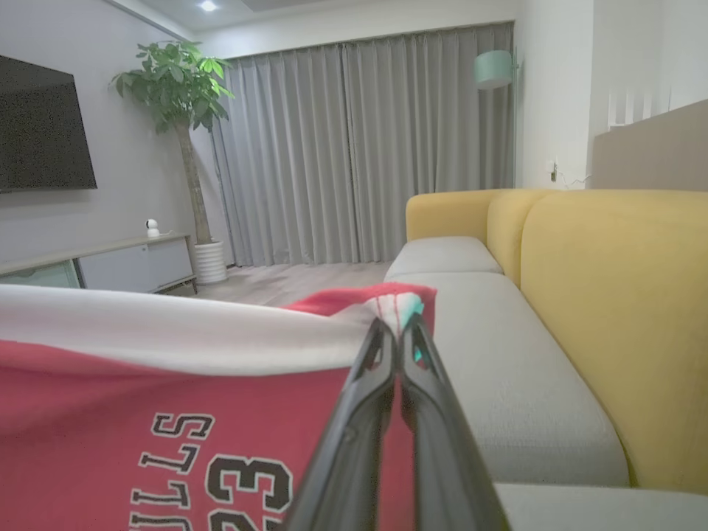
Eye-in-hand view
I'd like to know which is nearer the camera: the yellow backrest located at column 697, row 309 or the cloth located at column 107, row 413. cloth
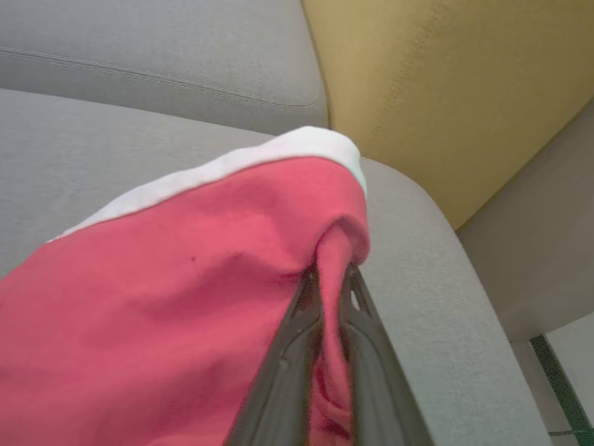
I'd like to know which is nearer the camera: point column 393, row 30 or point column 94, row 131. point column 94, row 131
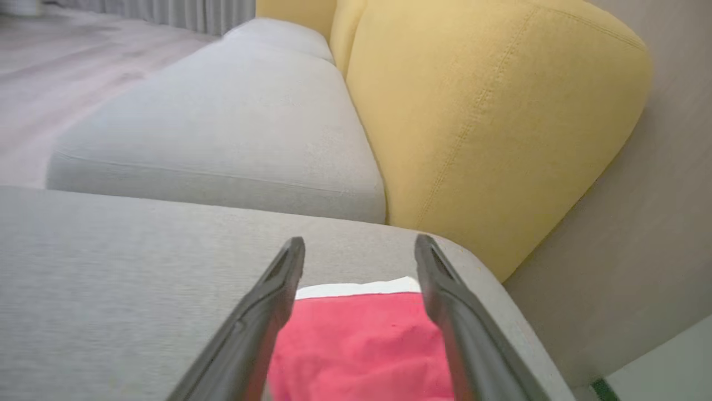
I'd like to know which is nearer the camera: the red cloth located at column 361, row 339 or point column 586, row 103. red cloth located at column 361, row 339
